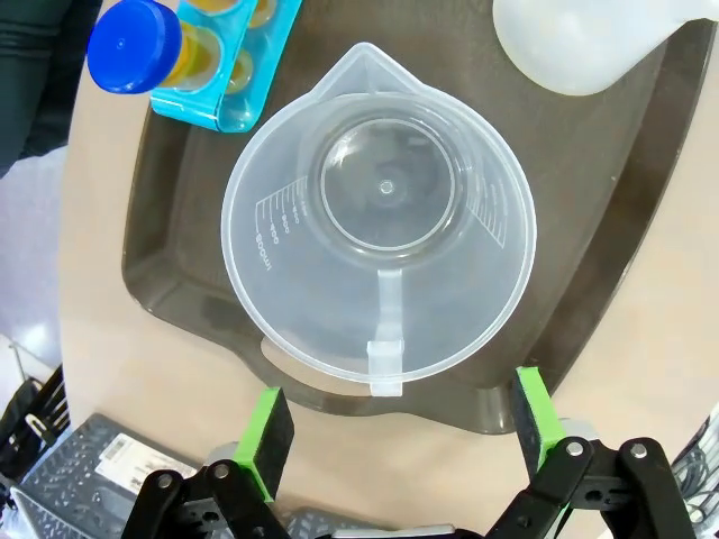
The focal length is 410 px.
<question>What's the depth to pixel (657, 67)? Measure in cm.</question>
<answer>Approximately 17.9 centimeters.</answer>
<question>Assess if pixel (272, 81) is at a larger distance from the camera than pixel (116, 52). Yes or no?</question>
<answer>Yes.</answer>
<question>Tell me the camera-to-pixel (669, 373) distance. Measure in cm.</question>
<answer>Approximately 26.1 centimeters.</answer>
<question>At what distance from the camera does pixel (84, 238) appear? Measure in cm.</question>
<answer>Approximately 25.7 centimeters.</answer>
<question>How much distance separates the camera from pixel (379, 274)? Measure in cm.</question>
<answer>Approximately 22.6 centimeters.</answer>
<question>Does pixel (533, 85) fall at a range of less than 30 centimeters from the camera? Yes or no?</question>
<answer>Yes.</answer>
